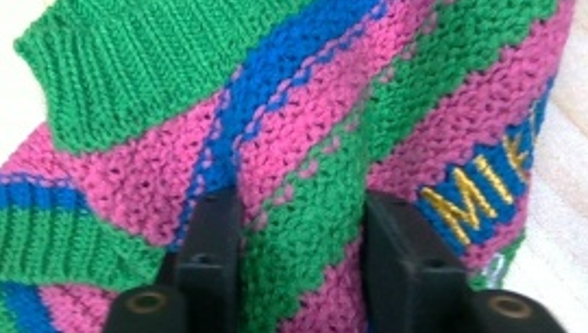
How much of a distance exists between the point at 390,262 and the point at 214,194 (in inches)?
1.36

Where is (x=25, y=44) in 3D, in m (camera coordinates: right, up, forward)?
(-0.060, 0.027, 0.102)

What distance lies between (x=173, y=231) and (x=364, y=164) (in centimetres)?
4.0

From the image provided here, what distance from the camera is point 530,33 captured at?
9.4 cm

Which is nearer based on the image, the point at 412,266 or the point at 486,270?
the point at 412,266

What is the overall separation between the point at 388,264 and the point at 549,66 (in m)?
0.052

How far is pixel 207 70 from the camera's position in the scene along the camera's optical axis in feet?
0.314

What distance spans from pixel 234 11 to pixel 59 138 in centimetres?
4.3

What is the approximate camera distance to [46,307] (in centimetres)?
8.9

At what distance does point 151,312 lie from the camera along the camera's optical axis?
0.064 m

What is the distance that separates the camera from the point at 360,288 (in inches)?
3.46

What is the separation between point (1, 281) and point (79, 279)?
0.052ft

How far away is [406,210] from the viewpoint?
0.089m

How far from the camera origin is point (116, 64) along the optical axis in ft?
0.307

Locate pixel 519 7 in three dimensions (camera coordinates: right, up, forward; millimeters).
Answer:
(42, 29, 94)

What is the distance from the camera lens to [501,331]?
0.204ft

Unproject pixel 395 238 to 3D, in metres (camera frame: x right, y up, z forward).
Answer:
(0.016, -0.012, 0.079)

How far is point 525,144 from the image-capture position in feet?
0.319

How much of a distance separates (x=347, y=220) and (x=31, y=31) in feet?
0.259

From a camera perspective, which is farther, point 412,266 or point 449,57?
point 449,57
